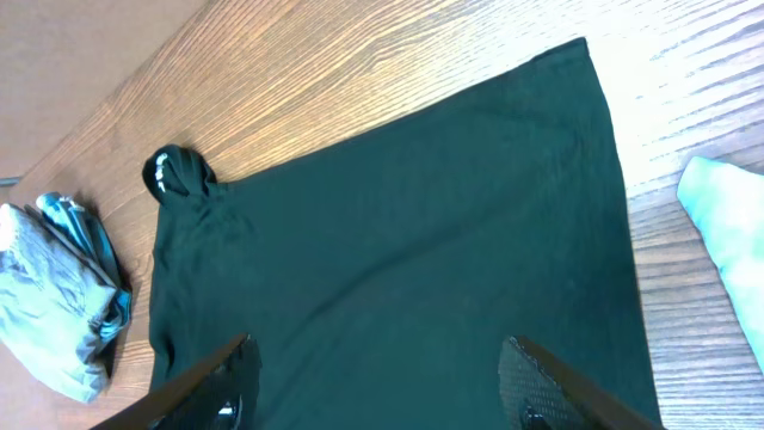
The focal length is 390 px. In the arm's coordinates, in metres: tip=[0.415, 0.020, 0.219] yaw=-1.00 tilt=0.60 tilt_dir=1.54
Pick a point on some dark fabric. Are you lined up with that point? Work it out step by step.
Dark fabric: at (427, 240)
Spot straight below the gripper: (529, 233)
Gap right in the picture: about -0.083 m
Gap up in the picture: about -0.012 m
Picture right, in the arm's axes = (cos(yaw), sin(yaw)) = (cos(-1.00), sin(-1.00)) = (0.540, -0.841)
Picture up, in the arm's axes = (-sin(yaw), cos(yaw)) = (0.841, 0.540)
Move = gap right * picture right + gap up * picture up = -0.083 * (0.540, -0.841) + (-0.012) * (0.841, 0.540) = (-0.055, 0.063) m
New position = tip + move = (0.415, 0.020) + (-0.055, 0.063) = (0.360, 0.083) m
Distance to move = sqrt((-0.055)^2 + 0.063^2) = 0.084 m
Lined up (within 0.02 m)? 0.084 >= 0.02, so no
